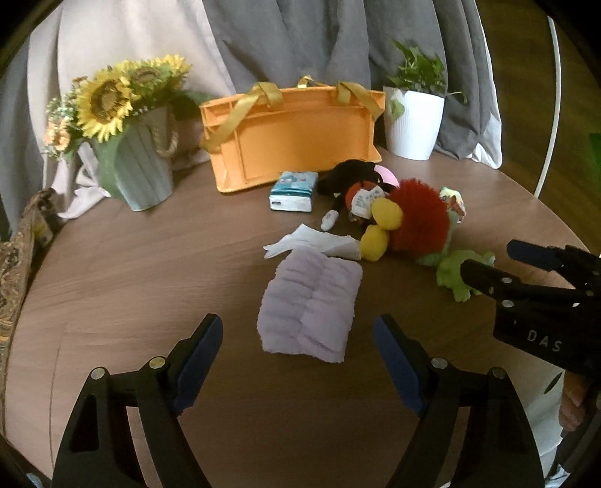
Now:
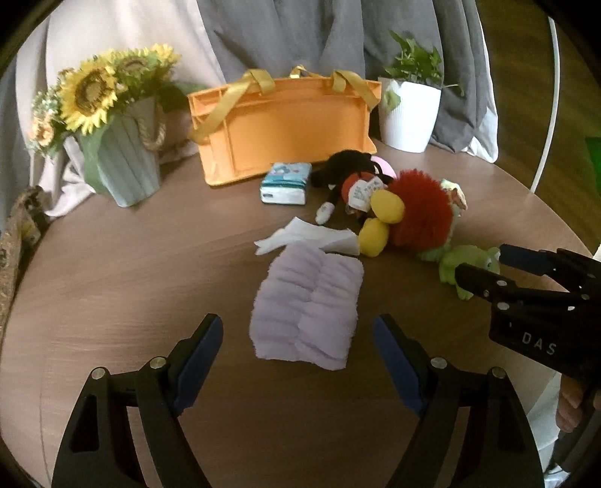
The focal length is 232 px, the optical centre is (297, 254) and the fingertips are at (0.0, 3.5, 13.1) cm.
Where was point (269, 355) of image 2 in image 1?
[274, 348]
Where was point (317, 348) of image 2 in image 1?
[318, 341]
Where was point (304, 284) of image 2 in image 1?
[306, 284]
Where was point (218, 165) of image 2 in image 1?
[229, 173]
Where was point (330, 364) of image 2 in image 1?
[329, 356]
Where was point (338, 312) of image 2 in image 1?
[336, 309]
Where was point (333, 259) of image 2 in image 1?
[334, 262]
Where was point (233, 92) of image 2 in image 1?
[243, 104]
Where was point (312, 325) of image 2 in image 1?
[313, 321]
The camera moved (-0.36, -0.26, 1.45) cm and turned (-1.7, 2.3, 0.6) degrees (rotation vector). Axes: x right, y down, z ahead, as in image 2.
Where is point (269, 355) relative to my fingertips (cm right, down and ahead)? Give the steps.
Match in image 1: (274, 348)
Lens distortion: too large to triangulate
Depth: about 12.2 cm
Right of the camera: about -1.6 cm
Down from the camera: about 5.7 cm
From the fingertips = (right, down, depth) - fingertips = (-1.6, 5.7, 12.2) - (0.0, 3.5, 13.1) = (-1.6, 2.2, -0.9) cm
Between the fingers? no
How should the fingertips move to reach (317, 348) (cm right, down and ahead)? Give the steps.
Match in image 1: (318, 341)
Lens distortion: small
Without the rotation = (318, 341) rotated by (1.7, -2.3, -0.6) degrees = (309, 333)
Shift in y = 333 - 348 = -15 px
Pixels from centre = 333 - 254 = 79 px
Depth = (focal length * move down - pixels from centre * move ahead) / shift = (232 * (-0.26) - 79 * 1.45) / (-15) = (-60.32 - 114.55) / (-15) = -174.87 / (-15) = 11.7 cm
Right of the camera: about 1.1 cm
Down from the camera: about 5.0 cm
From the fingertips = (right, down, depth) - fingertips = (1.1, 5.0, 11.7) - (0.0, 3.5, 13.1) = (1.1, 1.5, -1.4) cm
Between the fingers? maybe
